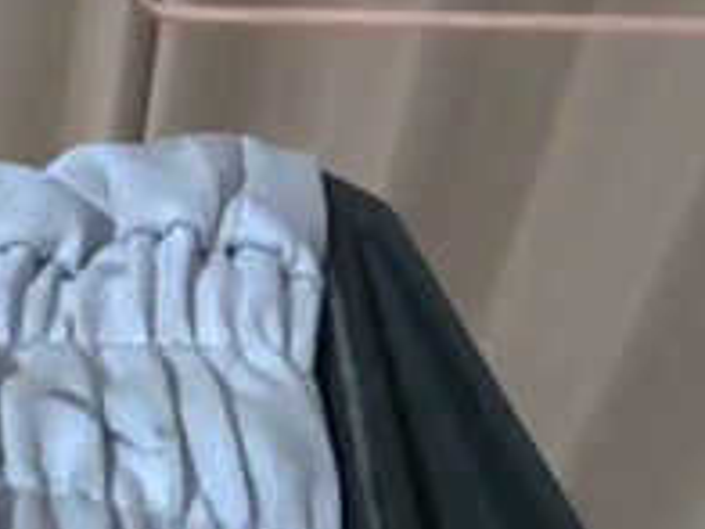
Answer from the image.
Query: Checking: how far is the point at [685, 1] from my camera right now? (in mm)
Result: 642 millimetres
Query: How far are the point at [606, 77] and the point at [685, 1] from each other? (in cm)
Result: 5.9 centimetres
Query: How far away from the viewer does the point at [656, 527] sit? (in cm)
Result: 83.9 centimetres
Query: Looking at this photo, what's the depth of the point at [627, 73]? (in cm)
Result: 67.4 centimetres
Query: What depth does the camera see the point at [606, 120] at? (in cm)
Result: 69.2 centimetres
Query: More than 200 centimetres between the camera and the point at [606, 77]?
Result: No
